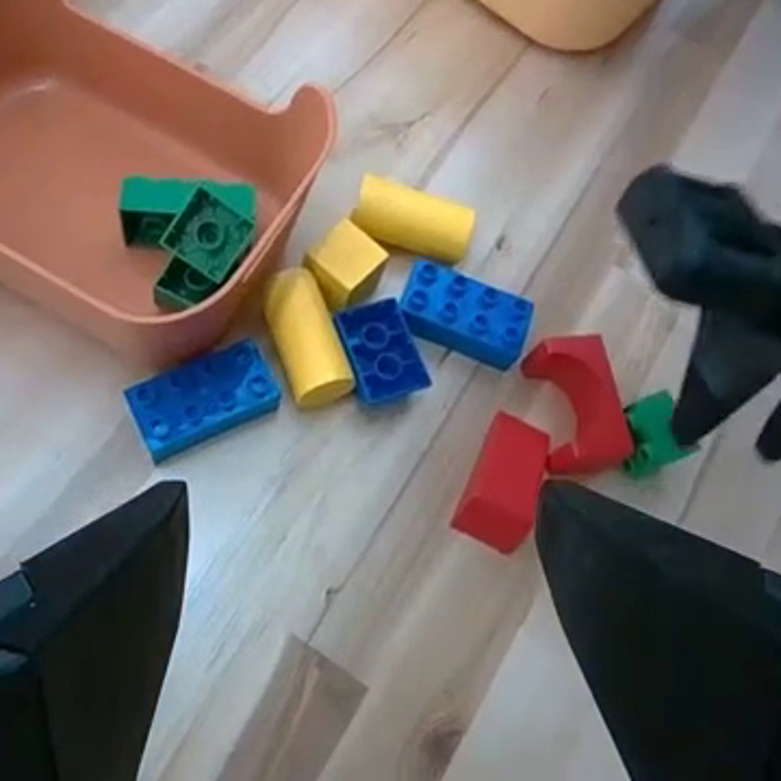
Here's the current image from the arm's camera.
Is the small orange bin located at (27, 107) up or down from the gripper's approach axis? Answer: Up.
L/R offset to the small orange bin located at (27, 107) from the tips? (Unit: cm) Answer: Left: 15.9 cm.
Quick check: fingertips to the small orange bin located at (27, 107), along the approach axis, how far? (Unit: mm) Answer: 316 mm.
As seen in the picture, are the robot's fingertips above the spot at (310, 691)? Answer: Yes.
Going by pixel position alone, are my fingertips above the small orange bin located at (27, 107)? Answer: No.
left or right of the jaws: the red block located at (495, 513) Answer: Right.
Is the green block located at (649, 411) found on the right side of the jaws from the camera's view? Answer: Yes.
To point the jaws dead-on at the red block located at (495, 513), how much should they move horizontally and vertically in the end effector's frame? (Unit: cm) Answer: Right: 7.7 cm / down: 9.8 cm.
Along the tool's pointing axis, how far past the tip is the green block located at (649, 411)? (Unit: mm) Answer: 206 mm.
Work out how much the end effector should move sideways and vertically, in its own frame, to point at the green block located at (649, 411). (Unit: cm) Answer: Right: 15.2 cm / down: 6.1 cm.
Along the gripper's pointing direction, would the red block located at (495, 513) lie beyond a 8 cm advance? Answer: Yes.
